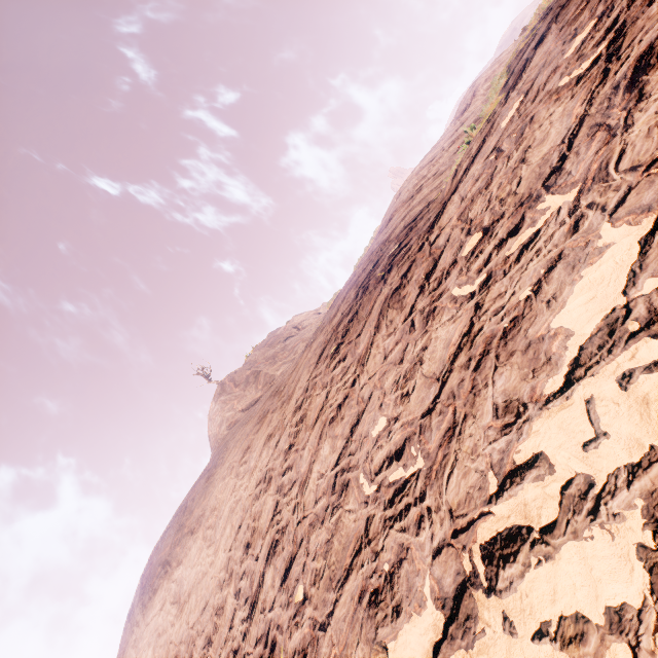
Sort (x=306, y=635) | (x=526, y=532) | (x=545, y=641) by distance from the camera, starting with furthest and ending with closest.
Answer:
(x=306, y=635)
(x=526, y=532)
(x=545, y=641)

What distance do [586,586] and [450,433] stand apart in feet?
5.81

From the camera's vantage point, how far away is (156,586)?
48.0 feet

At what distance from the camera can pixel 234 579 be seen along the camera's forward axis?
9117mm

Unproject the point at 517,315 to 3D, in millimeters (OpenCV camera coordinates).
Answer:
(1747, -129, 3047)

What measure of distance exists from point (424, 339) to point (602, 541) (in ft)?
11.4

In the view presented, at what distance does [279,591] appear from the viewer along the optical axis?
614cm

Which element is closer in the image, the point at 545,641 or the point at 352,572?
the point at 545,641

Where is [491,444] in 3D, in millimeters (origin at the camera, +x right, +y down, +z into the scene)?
(1290, 915, 2604)

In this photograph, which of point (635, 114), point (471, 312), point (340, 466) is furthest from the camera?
point (340, 466)

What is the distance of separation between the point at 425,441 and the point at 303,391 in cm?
643

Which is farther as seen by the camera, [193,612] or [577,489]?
[193,612]

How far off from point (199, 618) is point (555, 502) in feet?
43.0

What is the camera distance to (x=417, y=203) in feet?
32.6

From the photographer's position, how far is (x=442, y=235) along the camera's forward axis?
5781 mm

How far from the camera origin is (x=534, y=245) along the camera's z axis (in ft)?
11.0

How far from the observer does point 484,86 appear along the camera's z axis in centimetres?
1220

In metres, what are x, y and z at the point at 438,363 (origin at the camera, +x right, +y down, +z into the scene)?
(1.39, 0.44, 4.17)

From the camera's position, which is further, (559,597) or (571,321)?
(571,321)

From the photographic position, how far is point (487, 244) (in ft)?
14.2

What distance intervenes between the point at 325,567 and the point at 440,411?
311 centimetres

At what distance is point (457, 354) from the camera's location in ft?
12.6

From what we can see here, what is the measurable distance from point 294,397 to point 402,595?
7.80 meters
